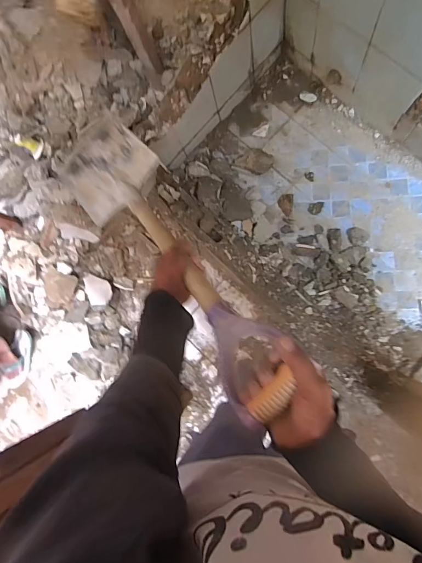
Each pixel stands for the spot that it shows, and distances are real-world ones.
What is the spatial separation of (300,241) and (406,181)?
437mm

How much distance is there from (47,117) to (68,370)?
0.966m

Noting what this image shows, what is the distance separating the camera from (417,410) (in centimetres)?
123.0

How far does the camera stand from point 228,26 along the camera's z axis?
3.681 feet

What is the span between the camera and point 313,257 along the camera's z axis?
4.433 feet

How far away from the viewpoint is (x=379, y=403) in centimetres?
126.4

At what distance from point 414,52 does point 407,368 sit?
95.7cm

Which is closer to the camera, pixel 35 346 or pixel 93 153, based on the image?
pixel 93 153

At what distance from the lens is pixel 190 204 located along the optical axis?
1346 mm

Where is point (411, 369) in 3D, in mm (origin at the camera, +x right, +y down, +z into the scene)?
(683, 297, 1241)

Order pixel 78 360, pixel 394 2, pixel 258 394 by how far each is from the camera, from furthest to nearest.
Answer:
1. pixel 78 360
2. pixel 394 2
3. pixel 258 394

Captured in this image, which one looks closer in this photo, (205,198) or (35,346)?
(205,198)

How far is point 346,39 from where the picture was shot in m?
1.124

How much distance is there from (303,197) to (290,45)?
54.4 centimetres

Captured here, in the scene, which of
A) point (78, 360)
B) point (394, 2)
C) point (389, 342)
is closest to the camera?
point (394, 2)

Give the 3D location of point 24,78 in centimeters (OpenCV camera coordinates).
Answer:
(-64.6, -70.5, 126.6)

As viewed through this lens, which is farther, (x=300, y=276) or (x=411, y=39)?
(x=300, y=276)

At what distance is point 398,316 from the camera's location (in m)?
1.287

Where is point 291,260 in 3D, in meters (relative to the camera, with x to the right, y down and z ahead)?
(0.303, -0.077, 1.368)

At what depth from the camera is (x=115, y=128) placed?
3.204ft

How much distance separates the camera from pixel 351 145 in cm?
138.8

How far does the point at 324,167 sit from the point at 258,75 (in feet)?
1.432

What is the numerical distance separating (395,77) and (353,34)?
0.183m
